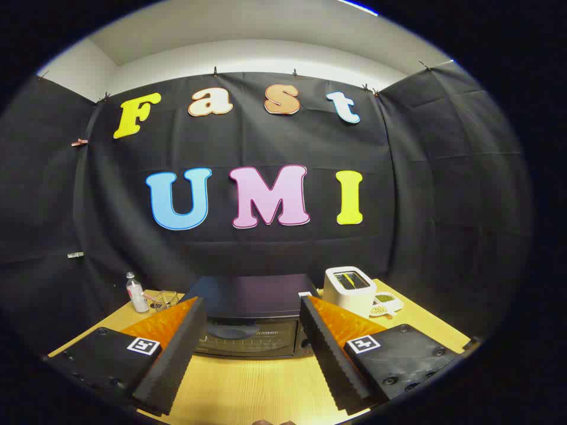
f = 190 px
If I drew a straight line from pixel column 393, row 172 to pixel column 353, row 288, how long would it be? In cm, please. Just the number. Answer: 89.5
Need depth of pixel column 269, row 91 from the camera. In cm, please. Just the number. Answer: 85.9
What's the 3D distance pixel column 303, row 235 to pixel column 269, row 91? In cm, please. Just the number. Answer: 89.2
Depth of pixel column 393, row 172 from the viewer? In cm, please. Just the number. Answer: 102.4
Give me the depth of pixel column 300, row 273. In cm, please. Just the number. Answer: 86.4
